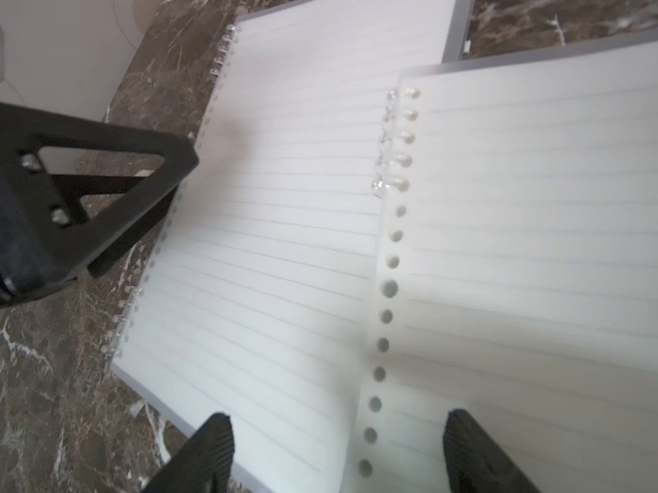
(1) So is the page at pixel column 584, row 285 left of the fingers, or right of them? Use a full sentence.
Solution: To reach the page at pixel column 584, row 285, the hand has to go right.
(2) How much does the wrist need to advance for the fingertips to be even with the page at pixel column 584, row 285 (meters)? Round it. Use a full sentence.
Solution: The remaining forward travel before the fingers are even with the page at pixel column 584, row 285 is 0.02m.
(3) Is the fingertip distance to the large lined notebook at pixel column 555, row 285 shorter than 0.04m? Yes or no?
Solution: no
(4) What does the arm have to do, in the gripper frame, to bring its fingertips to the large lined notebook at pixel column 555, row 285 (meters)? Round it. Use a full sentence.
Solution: The fingertips will meet the large lined notebook at pixel column 555, row 285 after a gripper-frame move of 0.07m right, 0.03m up and 0.02m forward.
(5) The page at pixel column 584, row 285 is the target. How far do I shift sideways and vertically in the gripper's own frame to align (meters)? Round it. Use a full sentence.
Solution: The alignment correction needed for the page at pixel column 584, row 285 in gripper coordinates is 0.08m right and 0.03m up.
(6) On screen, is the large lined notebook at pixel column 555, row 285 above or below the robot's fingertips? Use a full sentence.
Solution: The large lined notebook at pixel column 555, row 285 appears above the robot's fingertips in the photo.
